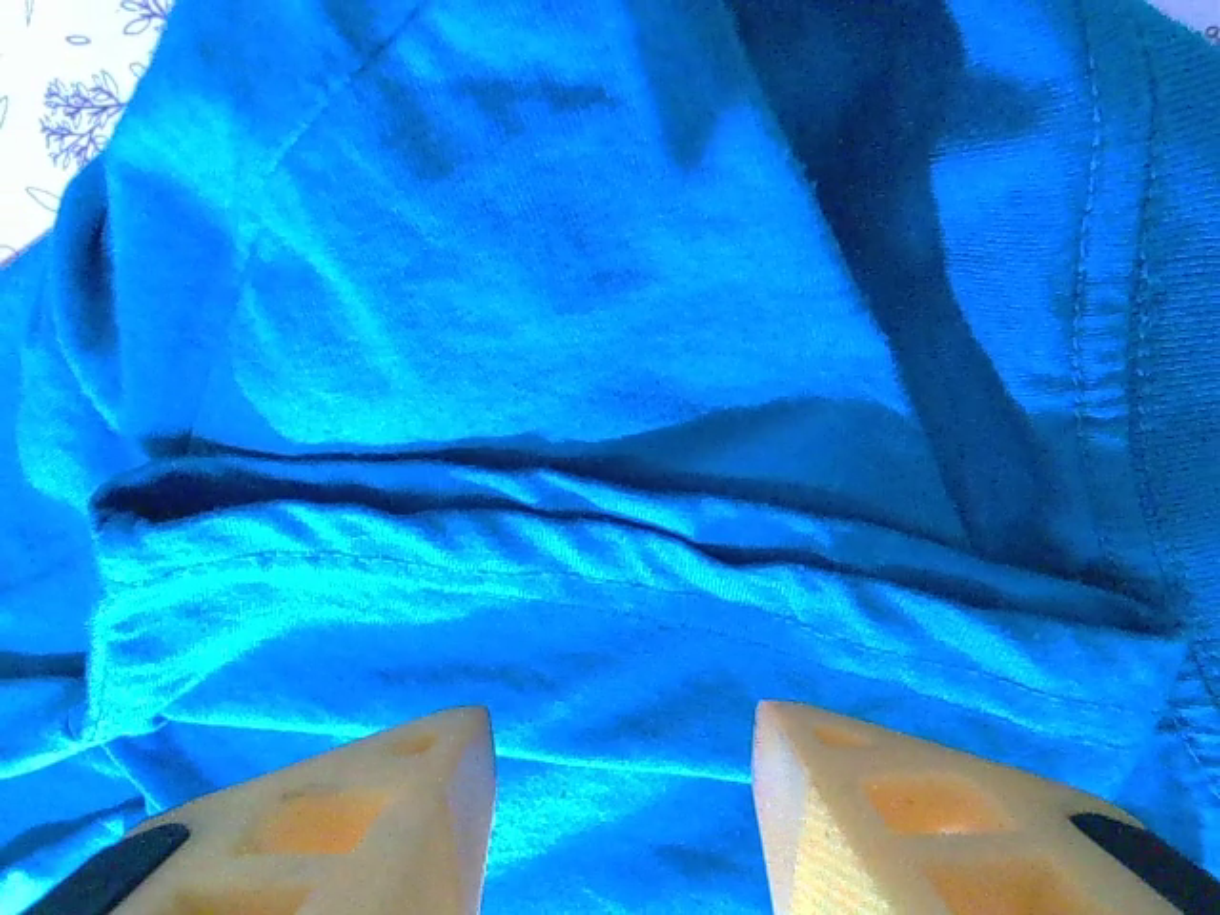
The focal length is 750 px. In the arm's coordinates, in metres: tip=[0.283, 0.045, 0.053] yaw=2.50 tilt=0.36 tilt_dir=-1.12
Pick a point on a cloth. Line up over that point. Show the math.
Cloth: at (363, 462)
Going straight down, the gripper lands at: (686, 618)
Gap right in the image ≈ -0.046 m
Gap up in the image ≈ 0.029 m
Image right, in the arm's axes = (cos(yaw), sin(yaw)) = (cos(2.50), sin(2.50)) = (-0.801, 0.598)
Image up, in the arm's axes = (-sin(yaw), cos(yaw)) = (-0.598, -0.801)
Move = gap right × image right + gap up × image up = -0.046 × (-0.801, 0.598) + 0.029 × (-0.598, -0.801) = (0.020, -0.051) m
Goal = tip + move = (0.283, 0.045) + (0.020, -0.051) = (0.303, -0.006) m
Distance to move = √(0.020² + (-0.051)²) = 0.055 m
Already lined up (within 0.02 m)? 0.055 ≥ 0.02, so no
